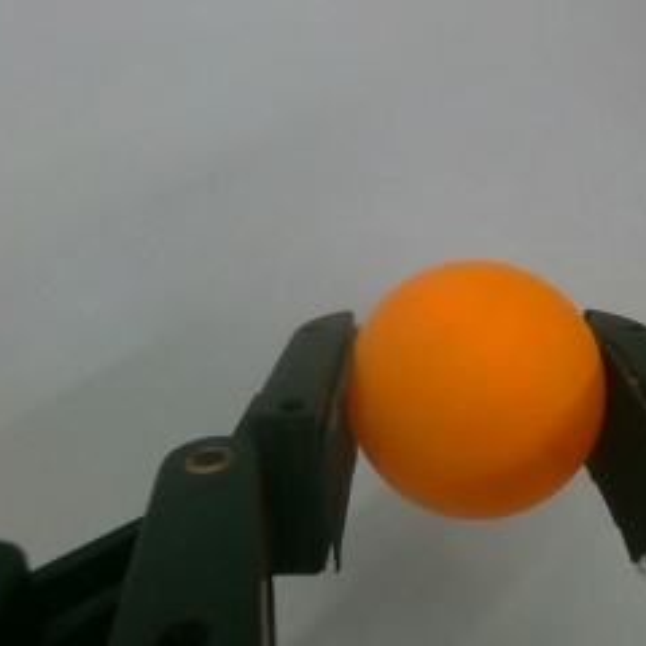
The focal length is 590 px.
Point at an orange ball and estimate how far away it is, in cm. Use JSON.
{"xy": [477, 380], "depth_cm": 7.0}
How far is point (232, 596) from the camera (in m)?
0.050
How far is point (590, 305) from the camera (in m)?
0.203
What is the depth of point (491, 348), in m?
0.070
